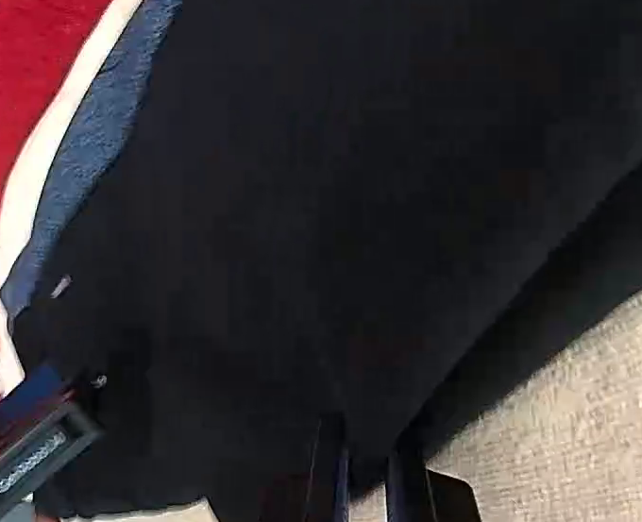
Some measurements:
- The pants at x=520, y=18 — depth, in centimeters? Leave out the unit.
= 10.6
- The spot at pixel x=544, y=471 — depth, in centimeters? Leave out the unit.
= 11.6
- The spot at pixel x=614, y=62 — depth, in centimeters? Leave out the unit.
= 9.2
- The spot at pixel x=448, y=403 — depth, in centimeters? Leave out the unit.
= 13.2
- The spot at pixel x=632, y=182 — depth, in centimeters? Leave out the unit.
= 9.7
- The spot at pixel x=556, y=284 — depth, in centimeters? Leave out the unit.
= 11.1
